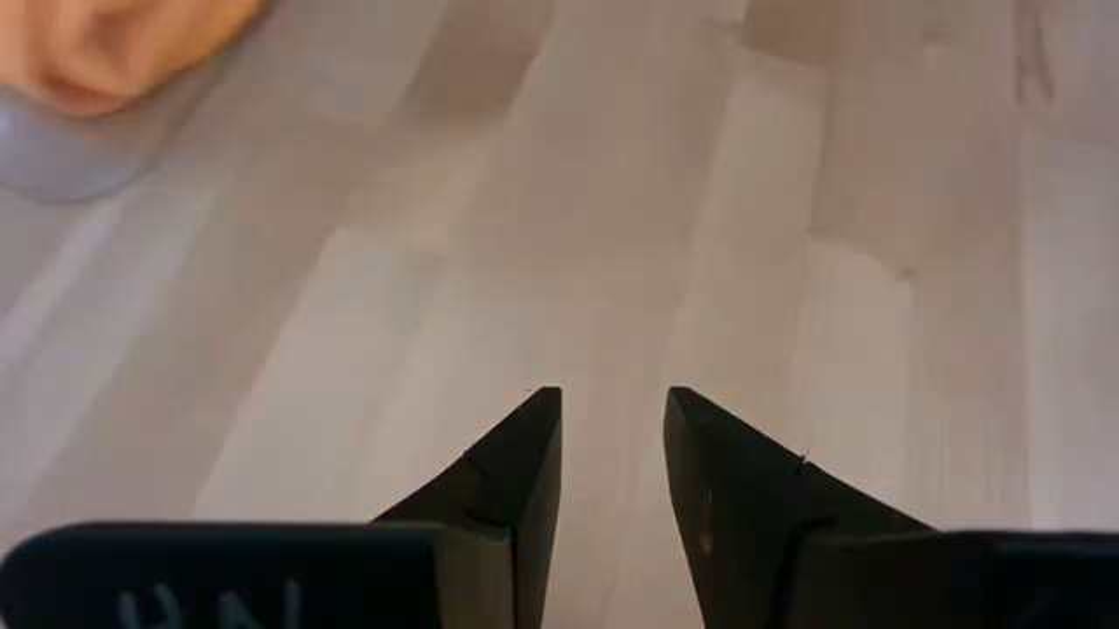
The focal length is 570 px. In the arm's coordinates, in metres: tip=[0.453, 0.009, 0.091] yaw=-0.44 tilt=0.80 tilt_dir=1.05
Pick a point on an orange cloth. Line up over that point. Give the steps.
Orange cloth: pixel (91, 51)
Going straight down, the gripper lands at: (572, 492)
Offset right in the picture ≈ -0.190 m
Offset up in the picture ≈ 0.156 m
Picture right, in the arm's axes = (cos(yaw), sin(yaw)) = (cos(-0.44), sin(-0.44)) = (0.905, -0.426)
Picture up, in the arm's axes = (-sin(yaw), cos(yaw)) = (0.426, 0.905)
Move = offset right * picture right + offset up * picture up = -0.190 * (0.905, -0.426) + 0.156 * (0.426, 0.905) = (-0.105, 0.222) m
Target = tip + move = (0.453, 0.009) + (-0.105, 0.222) = (0.348, 0.231) m
Distance to move = sqrt((-0.105)^2 + 0.222^2) = 0.246 m
Lined up before the move (within 0.02 m)? 0.246 >= 0.02, so no
